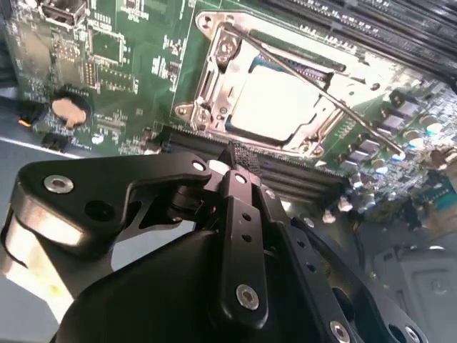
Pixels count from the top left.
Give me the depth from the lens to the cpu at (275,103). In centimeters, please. 15.3 cm, roughly.
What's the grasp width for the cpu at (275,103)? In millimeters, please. The cpu at (275,103): about 43 mm.
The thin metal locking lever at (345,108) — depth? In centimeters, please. The depth is 15.6 cm.
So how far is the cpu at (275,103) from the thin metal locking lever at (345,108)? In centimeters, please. They're about 4.0 cm apart.
